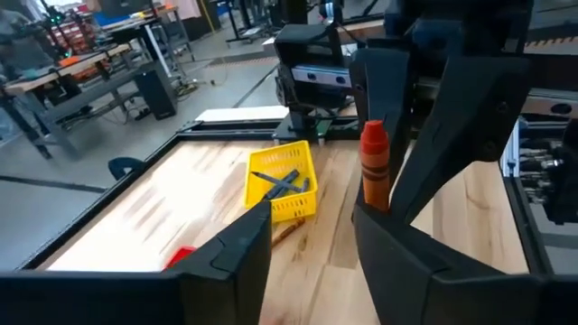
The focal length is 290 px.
**Question:** What distance separates the surface at (55, 183) from the camera?
**Answer:** 283 cm.

**Question:** Looking at this photo, what's the depth of the surface at (197, 236)?
**Answer:** 49 cm.

**Question:** I'm trying to tell which is farther from the camera, the surface at (514, 88) or the surface at (507, 199).
**Answer:** The surface at (507, 199).

**Question:** What's the depth of the surface at (502, 249) in this frame?
**Answer:** 35 cm.

**Question:** Is the surface at (400, 260) or the surface at (152, 28) the nearer one?
**Answer:** The surface at (400, 260).

**Question:** Say how far the surface at (400, 260) is from the surface at (502, 249).
**Answer:** 36 cm.

